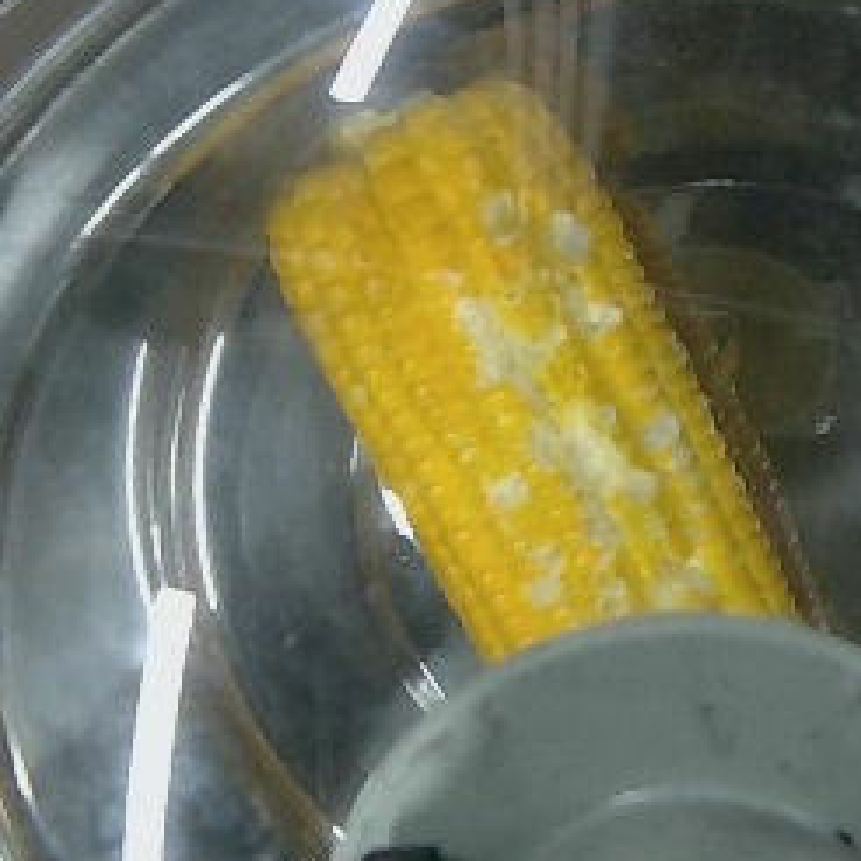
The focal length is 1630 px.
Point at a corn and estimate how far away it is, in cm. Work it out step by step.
Pixel: (470, 295)
Endpoints: (380, 469), (671, 324)
Size in the image = √((671 − 380)² + (469 − 324)²) = 325 px
True size ≈ 4.9 cm
Distance = focal length × true size / size in the image = 1630 × 4.9 / 325 = 24.6 cm
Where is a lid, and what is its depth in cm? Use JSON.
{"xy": [89, 659], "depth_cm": 23.7}
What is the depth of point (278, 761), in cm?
25.7
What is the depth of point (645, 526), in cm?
23.9
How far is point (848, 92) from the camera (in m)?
0.236
